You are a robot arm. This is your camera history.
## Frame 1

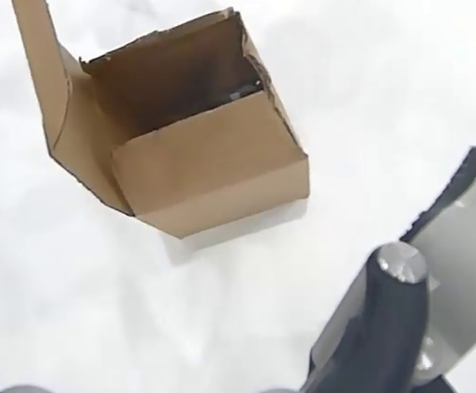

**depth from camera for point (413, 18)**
28.1 centimetres

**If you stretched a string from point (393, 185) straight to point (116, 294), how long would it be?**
17.3 centimetres

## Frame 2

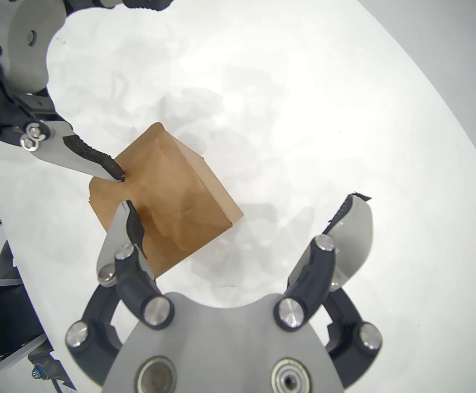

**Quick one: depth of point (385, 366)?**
16.1 centimetres

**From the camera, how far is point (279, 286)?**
18.7 centimetres

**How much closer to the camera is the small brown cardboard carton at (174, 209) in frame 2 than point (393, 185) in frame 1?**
14.3 centimetres

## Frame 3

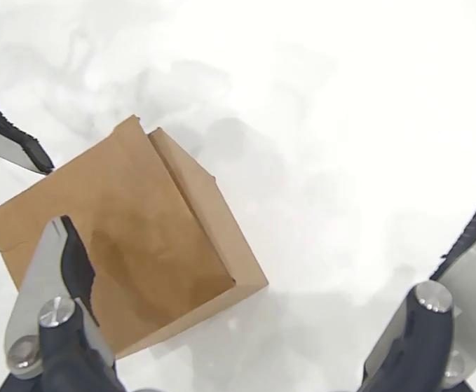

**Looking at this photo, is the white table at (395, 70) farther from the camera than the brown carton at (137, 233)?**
yes

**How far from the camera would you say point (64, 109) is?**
28.5 centimetres

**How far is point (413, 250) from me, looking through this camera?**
19.3 centimetres

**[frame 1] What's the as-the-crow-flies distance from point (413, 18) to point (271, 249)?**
16.9 centimetres

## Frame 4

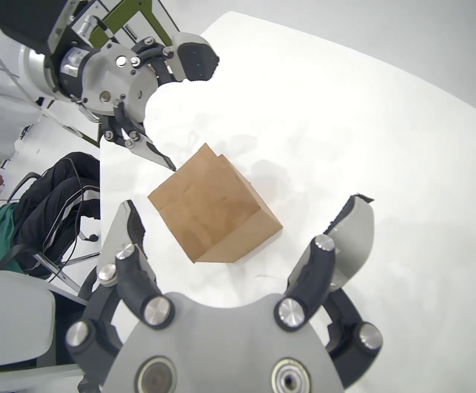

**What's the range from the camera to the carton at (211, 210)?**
17.9 centimetres

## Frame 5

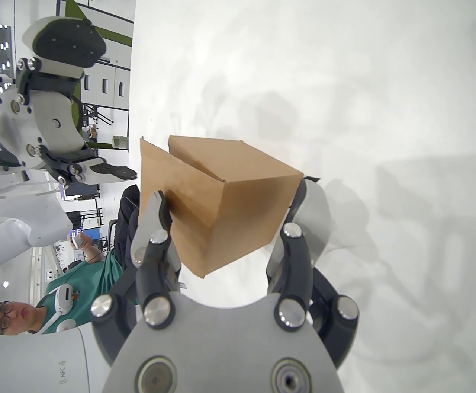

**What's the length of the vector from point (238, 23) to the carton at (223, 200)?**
20.3 centimetres

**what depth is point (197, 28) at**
24.0 centimetres

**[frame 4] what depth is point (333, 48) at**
27.5 centimetres

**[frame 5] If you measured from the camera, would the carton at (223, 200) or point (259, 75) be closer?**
the carton at (223, 200)

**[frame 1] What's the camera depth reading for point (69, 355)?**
27.1 centimetres

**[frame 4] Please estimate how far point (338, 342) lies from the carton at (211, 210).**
13.5 centimetres

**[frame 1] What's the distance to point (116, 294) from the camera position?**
27.4 centimetres

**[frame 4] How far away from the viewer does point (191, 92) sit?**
44.2 centimetres

